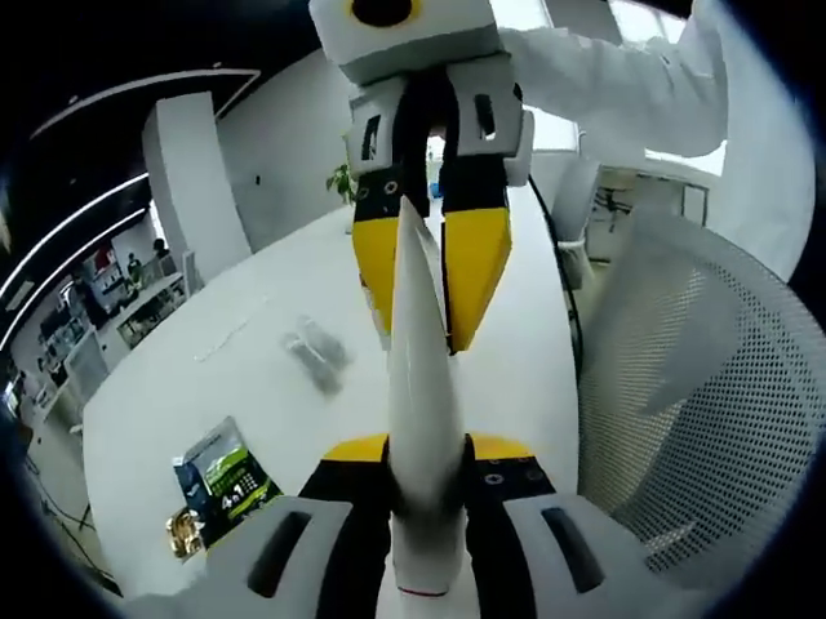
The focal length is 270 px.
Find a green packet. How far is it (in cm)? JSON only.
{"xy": [222, 475], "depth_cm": 19.3}
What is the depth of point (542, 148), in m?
1.916
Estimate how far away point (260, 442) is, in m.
0.235
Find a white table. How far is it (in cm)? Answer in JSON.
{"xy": [207, 374], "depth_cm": 35.7}
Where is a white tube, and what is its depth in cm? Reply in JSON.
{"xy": [423, 426], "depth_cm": 8.2}
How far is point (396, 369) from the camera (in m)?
0.087
